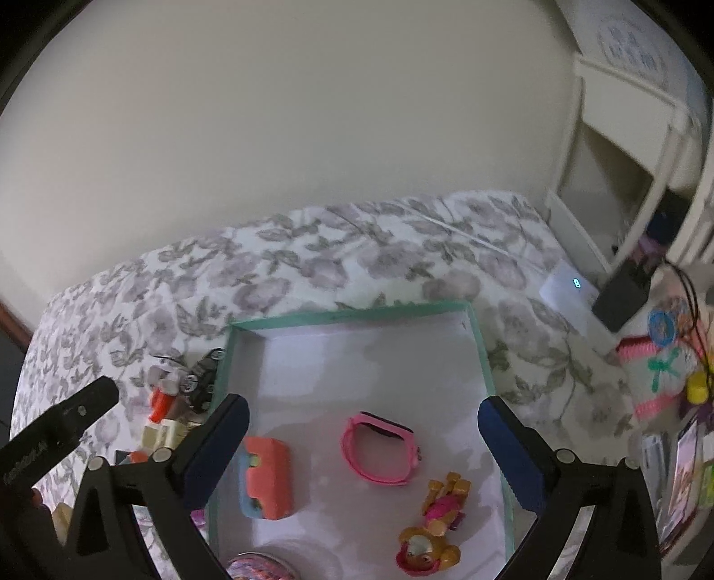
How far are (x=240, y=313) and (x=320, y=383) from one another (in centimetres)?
13.4

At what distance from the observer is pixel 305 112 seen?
31.1cm

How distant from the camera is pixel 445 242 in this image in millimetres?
332

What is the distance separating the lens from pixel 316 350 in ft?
0.842

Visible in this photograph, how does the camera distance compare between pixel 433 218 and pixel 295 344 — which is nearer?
pixel 295 344

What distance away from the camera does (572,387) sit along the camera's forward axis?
0.648 feet

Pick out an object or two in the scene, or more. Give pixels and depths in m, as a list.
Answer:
- box [351, 313]: 0.250 m
- pink watch [381, 451]: 0.192 m

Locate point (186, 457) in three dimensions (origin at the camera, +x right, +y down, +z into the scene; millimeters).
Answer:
(-51, 48, 59)

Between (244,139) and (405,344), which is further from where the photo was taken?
(244,139)

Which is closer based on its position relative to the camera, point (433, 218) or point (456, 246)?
point (456, 246)

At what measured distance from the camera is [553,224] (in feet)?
1.357

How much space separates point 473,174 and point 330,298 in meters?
0.299

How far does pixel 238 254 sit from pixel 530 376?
388 mm

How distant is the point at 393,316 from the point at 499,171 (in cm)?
32.1

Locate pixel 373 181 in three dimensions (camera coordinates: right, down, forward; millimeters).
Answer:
(24, -162, 389)

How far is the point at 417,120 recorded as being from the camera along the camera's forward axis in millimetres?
326

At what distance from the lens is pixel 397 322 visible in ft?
0.845

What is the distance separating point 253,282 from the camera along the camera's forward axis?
327 millimetres
